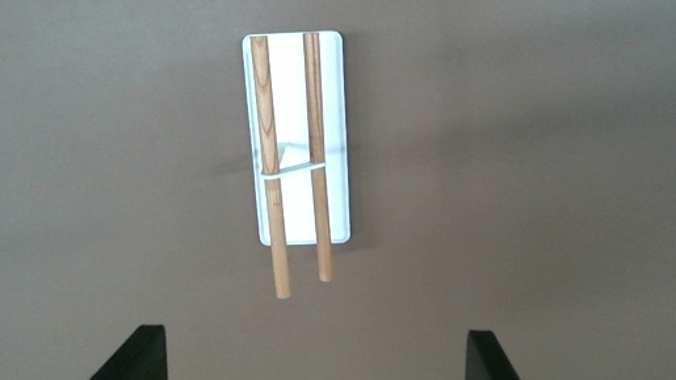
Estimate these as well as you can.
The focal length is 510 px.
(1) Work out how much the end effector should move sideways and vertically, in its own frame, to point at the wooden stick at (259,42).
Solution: left 2.5 in, then up 5.5 in
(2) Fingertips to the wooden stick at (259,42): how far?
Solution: 12.1 in
